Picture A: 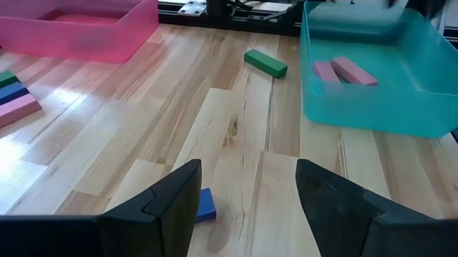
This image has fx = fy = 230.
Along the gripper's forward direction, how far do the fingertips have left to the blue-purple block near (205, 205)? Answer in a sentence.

Looking down the gripper's axis, the fingertips are behind the blue-purple block near (205, 205) by 7.5 cm.

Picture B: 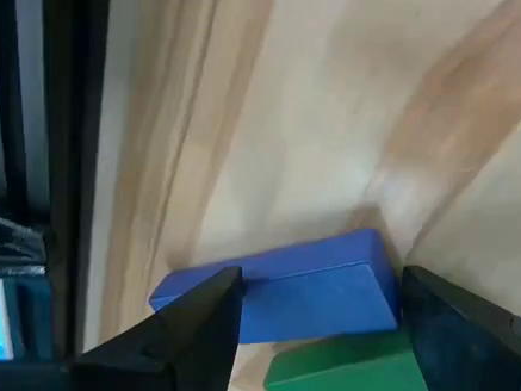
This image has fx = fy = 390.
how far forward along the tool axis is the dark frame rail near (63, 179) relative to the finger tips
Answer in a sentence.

The approach-axis offset between the TCP and the dark frame rail near (63, 179) is 2.0 cm.

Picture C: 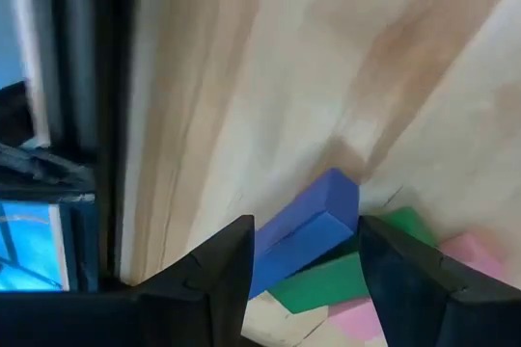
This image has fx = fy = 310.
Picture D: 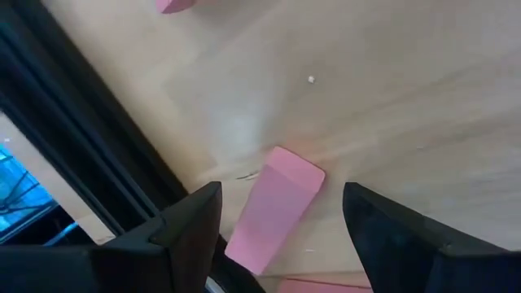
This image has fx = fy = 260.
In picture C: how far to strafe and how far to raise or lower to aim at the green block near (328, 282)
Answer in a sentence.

The gripper is lined up with the green block near (328, 282) once it moves 0.8 cm to the right and 2.6 cm down.

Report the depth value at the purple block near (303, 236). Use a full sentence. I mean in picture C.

The distance from the camera to the purple block near (303, 236) comes out to 10.3 cm.

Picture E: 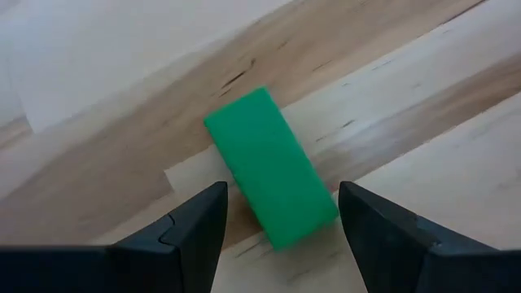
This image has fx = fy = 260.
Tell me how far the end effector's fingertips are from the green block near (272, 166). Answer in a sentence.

Measured from the fingertips, the green block near (272, 166) is 1.3 cm away.

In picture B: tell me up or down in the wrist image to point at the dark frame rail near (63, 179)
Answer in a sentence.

In the camera picture, the vertical way to aim at the dark frame rail near (63, 179) is up.

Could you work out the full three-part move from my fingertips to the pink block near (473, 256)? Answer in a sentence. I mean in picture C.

To land the fingertips on the pink block near (473, 256), translate the gripper 6.1 cm to the right, 1.2 cm down and 0.2 cm forward.

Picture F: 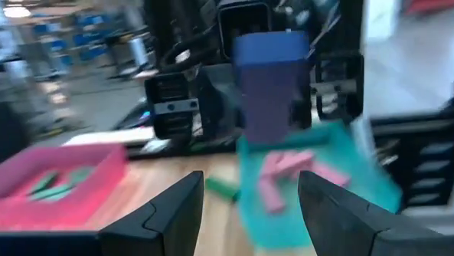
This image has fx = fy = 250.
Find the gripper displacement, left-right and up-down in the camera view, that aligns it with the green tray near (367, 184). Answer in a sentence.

The end effector points straight at the green tray near (367, 184) after shifting 20.6 cm to the right and 14.4 cm down.

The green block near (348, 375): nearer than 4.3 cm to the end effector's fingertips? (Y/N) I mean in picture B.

Y

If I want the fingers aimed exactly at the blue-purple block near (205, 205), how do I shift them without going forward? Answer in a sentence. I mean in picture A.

To line the gripper up with the blue-purple block near (205, 205), it should move 3.2 cm to the left and 7.9 cm down.

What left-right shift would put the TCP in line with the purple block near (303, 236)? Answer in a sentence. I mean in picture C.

Lining my fingers up with the purple block near (303, 236) takes a sideways move of 0.3 cm to the left.

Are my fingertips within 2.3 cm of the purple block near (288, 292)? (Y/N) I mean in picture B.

Y

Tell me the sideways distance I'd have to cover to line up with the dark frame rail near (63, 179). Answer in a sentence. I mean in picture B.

The off-center distance of the dark frame rail near (63, 179) from the gripper centerline is 8.1 cm to the left.

